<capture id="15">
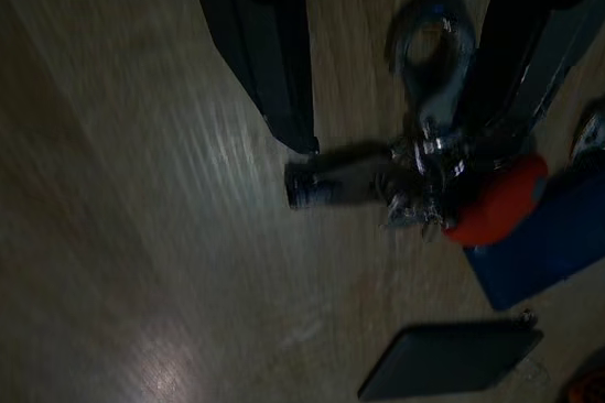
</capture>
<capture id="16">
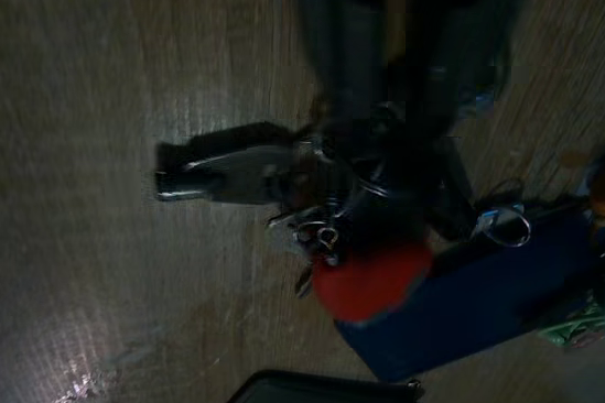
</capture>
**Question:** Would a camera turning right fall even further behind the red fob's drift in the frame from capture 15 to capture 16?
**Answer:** Yes

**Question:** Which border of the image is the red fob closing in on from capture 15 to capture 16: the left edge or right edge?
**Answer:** Left edge

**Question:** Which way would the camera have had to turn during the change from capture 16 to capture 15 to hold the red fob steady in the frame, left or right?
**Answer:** Right

